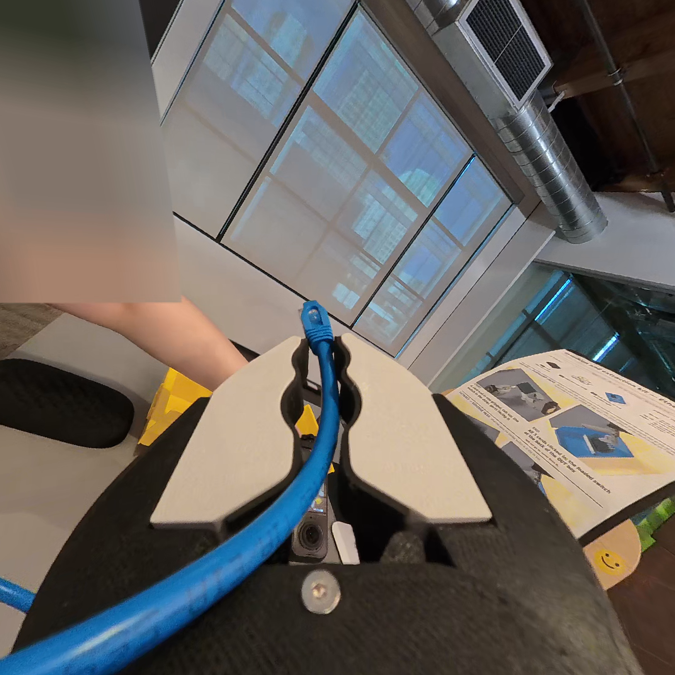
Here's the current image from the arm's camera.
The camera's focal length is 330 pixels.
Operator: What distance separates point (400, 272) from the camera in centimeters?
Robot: 358 centimeters.
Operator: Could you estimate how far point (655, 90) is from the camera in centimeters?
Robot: 258 centimeters.
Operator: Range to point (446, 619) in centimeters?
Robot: 5 centimeters.
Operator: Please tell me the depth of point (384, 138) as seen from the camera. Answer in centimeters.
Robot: 304 centimeters.
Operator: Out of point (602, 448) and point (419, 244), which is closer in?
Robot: Point (602, 448).
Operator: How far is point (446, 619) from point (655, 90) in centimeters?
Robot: 382 centimeters.
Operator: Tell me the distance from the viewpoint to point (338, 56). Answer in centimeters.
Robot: 271 centimeters.
